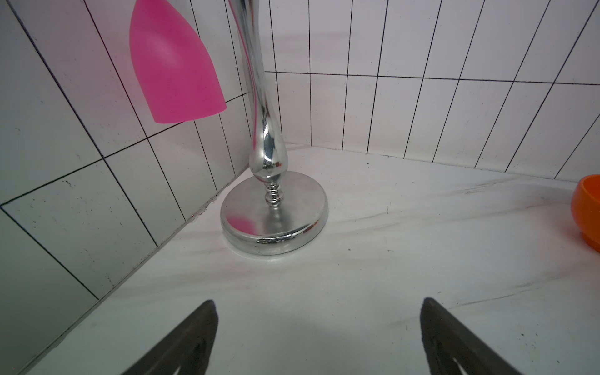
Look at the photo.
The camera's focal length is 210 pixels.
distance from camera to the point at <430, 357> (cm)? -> Measured from the camera, the point at <430, 357> is 8.6 cm away.
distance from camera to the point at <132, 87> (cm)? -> Measured from the camera, the point at <132, 87> is 24.5 cm away.
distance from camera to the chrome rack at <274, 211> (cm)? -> Measured from the camera, the chrome rack at <274, 211> is 28.8 cm away.
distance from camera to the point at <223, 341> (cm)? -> Measured from the camera, the point at <223, 341> is 17.8 cm away.
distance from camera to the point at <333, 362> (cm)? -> Measured from the camera, the point at <333, 362> is 16.5 cm away.
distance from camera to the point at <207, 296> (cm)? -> Measured from the camera, the point at <207, 296> is 21.1 cm away.
